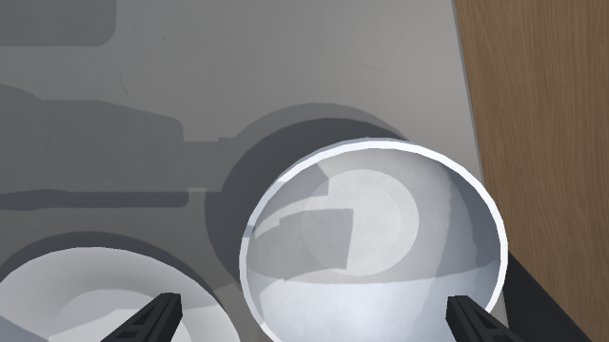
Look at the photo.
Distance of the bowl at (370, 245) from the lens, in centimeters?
Roughly 23.5 cm from the viewpoint.

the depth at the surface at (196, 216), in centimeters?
I'd estimate 23.5 cm.

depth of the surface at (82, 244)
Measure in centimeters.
Its depth is about 24.1 cm.

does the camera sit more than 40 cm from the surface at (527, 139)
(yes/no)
Yes.

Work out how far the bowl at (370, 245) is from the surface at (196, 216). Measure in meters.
The distance is about 0.098 m.

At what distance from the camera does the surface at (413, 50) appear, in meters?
0.207 m.

